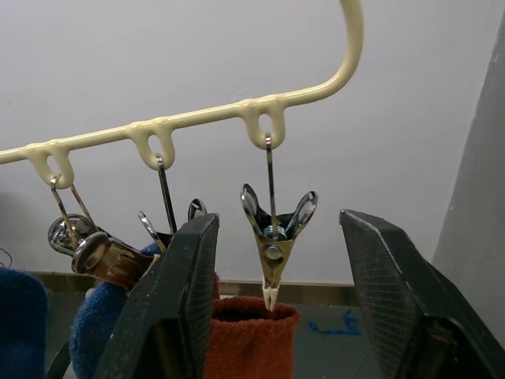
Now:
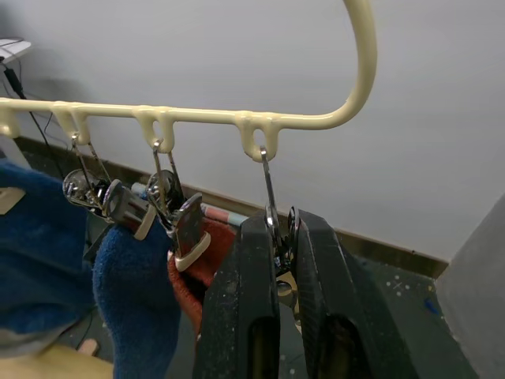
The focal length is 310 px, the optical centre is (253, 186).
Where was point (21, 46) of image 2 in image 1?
out of view
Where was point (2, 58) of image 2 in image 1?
out of view
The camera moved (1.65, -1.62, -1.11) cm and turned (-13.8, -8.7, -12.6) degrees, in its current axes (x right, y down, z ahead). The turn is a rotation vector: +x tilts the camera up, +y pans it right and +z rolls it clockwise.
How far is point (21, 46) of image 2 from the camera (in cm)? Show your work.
Same point in image 1: out of view, so can't triangulate
Depth ≈ 91.6 cm
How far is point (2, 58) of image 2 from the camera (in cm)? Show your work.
Same point in image 1: out of view, so can't triangulate
Depth ≈ 88.8 cm
